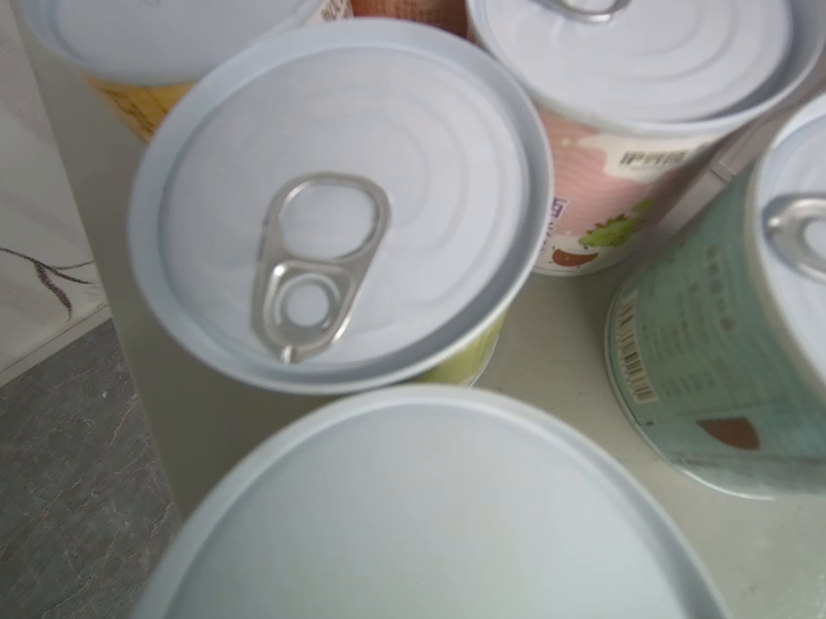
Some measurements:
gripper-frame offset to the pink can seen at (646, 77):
right 4.4 cm, up 9.5 cm and forward 2.1 cm
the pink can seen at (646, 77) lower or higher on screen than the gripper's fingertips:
higher
